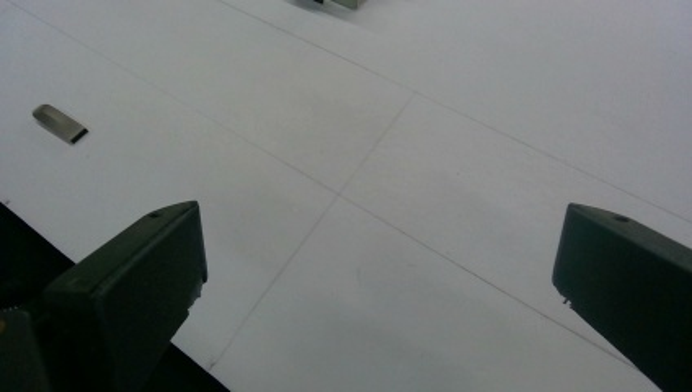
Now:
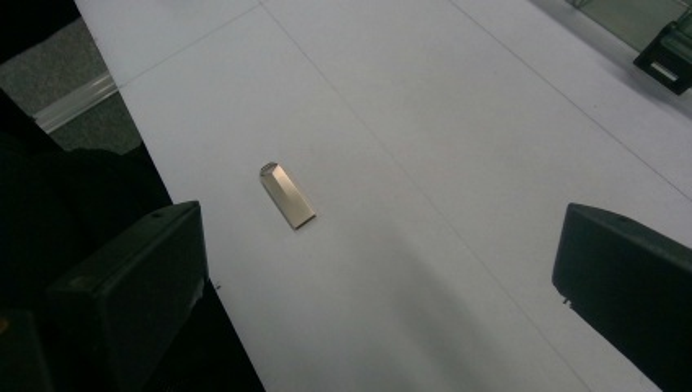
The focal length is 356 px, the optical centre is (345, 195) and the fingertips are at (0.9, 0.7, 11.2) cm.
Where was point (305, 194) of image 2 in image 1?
[76, 119]
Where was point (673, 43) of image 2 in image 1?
out of view
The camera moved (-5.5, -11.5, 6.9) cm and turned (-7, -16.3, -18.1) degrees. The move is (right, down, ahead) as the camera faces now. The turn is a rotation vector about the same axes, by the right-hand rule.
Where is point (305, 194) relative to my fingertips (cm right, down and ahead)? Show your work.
Match in image 1: (76, 119)
Lens distortion: small
Without the rotation = (76, 119) rotated by (7, 16.3, 18.1) degrees = (239, 29)
Parallax in y = 29 - 194 = -165 px
Pixels from centre = 29 - 195 = -166 px
Depth = (focal length * move down - pixels from centre * move ahead) / parallax = (356 * (-11.5) - (-166) * 6.9) / (-165) = (-4094 - (-1145.4)) / (-165) = -2948.6 / (-165) = 17.9 cm
Right of the camera = (x - centre x) * depth / focal length = (305 - 345) * 17.9 / 356 = -2.0 cm
Down from the camera = (y - centre y) * depth / focal length = (194 - 195) * 17.9 / 356 = -0.1 cm
Offset = (right, down, depth) - fingertips = (-2.0, -0.1, 17.9) - (0.9, 0.7, 11.2) = (-2.9, -0.8, 6.7) cm
Between the fingers? no
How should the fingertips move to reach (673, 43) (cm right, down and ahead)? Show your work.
Match in image 1: out of view, so can't triangulate
Depth by eye ≈ 16.0 cm
Right of the camera = (x - centre x) * depth / focal length = (673 - 345) * 16.0 / 356 = 14.7 cm
Down from the camera = (y - centre y) * depth / focal length = (43 - 195) * 16.0 / 356 = -6.8 cm
Offset = (right, down, depth) - fingertips = (14.7, -6.8, 16.0) - (0.9, 0.7, 11.2) = (13.8, -7.5, 4.8) cm
Between the fingers? no
